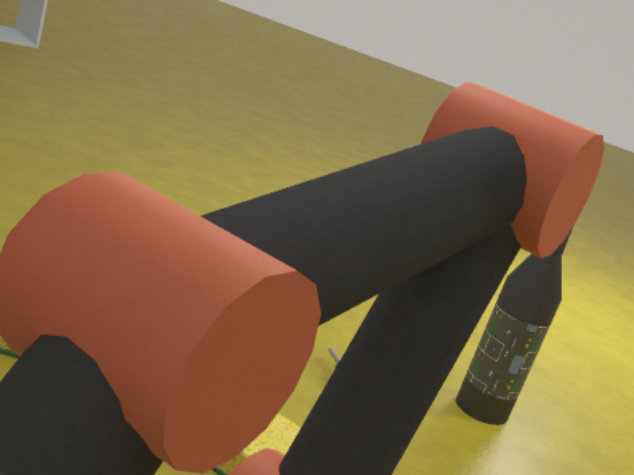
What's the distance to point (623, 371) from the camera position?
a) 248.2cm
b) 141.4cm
b
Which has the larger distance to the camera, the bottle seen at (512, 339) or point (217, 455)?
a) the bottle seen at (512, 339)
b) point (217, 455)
a
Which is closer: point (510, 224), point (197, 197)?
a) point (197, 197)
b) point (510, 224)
b
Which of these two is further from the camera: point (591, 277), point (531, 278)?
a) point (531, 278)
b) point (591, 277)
b
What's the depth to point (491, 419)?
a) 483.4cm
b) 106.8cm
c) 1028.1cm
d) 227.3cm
b
